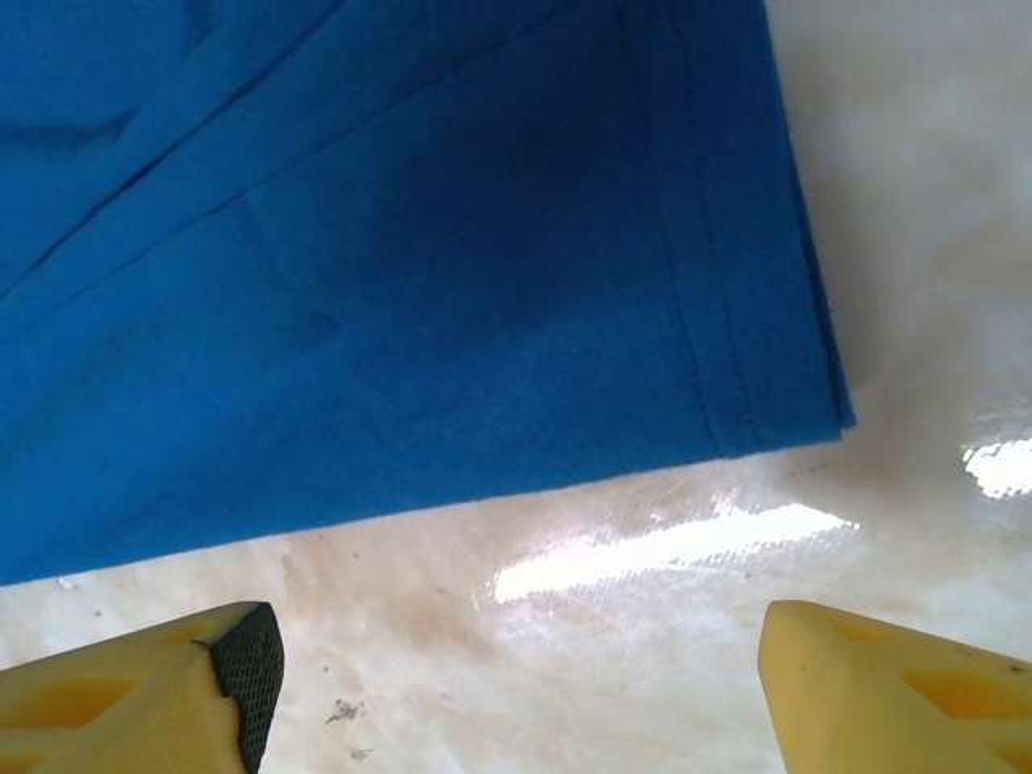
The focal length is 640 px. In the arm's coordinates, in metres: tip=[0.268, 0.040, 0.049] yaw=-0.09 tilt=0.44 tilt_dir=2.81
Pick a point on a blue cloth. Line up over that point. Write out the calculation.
Blue cloth: at (352, 258)
Going straight down, the gripper lands at: (600, 508)
Error right in the picture ≈ -0.051 m
Error up in the picture ≈ 0.048 m
Picture right, in the arm's axes = (cos(yaw), sin(yaw)) = (cos(-0.09), sin(-0.09)) = (0.996, -0.090)
Picture up, in the arm's axes = (-sin(yaw), cos(yaw)) = (0.090, 0.996)
Move = error right × picture right + error up × picture up = -0.051 × (0.996, -0.090) + 0.048 × (0.090, 0.996) = (-0.046, 0.052) m
Target = tip + move = (0.268, 0.040) + (-0.046, 0.052) = (0.222, 0.092) m
Length of the move = √((-0.046)² + 0.052²) = 0.069 m
Lined up already (within 0.02 m)? 0.069 ≥ 0.02, so no
